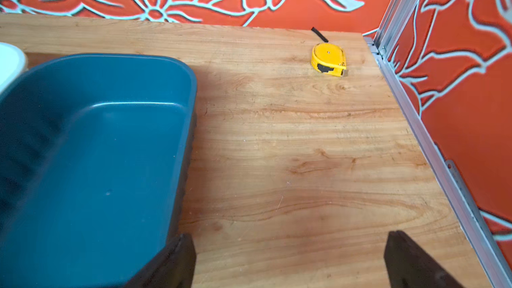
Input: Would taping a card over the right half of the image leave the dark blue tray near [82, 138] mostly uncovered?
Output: yes
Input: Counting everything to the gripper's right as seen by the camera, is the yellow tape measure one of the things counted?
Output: yes
